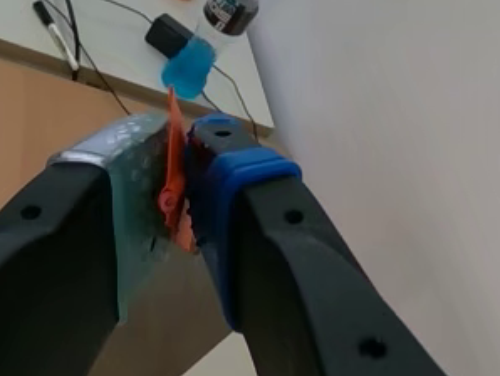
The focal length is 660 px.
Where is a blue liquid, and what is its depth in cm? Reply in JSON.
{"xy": [188, 69], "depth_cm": 99.0}
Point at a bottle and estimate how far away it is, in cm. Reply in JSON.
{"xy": [232, 5], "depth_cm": 90.7}
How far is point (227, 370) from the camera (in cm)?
44.4
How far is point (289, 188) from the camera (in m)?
0.100
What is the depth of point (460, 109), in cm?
79.8
